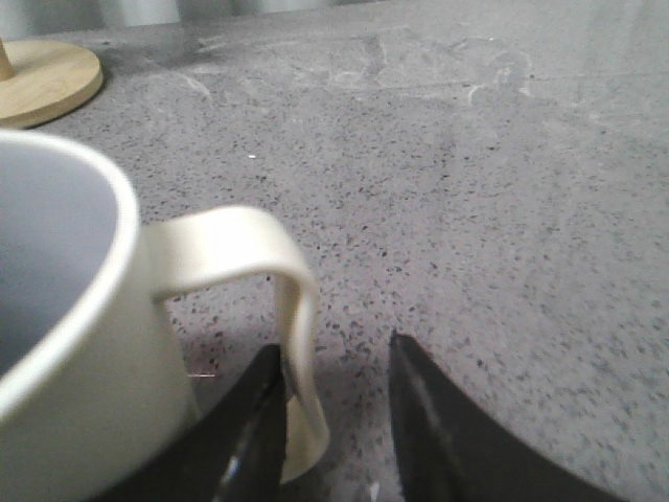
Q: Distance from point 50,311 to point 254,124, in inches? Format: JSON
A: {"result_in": 7.8}
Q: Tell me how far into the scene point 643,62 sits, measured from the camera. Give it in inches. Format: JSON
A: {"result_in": 14.0}
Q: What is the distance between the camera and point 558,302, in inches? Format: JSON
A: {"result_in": 7.3}
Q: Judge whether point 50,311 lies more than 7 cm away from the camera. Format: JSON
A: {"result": true}
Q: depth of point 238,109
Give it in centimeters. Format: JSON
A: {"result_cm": 31.6}
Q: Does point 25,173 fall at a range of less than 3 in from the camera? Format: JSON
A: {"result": false}
